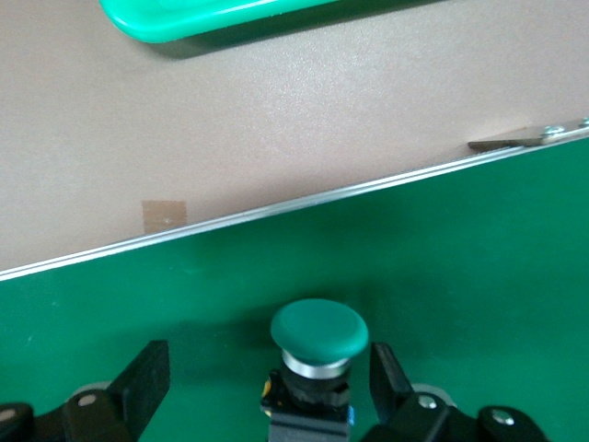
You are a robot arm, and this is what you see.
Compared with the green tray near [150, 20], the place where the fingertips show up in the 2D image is lower.
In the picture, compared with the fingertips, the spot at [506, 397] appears lower.
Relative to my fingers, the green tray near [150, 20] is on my left.
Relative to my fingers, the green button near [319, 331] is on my right.
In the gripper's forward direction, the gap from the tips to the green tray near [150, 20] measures 1.5in.
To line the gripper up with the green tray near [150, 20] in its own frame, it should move 2.5in left and 6.3in up.
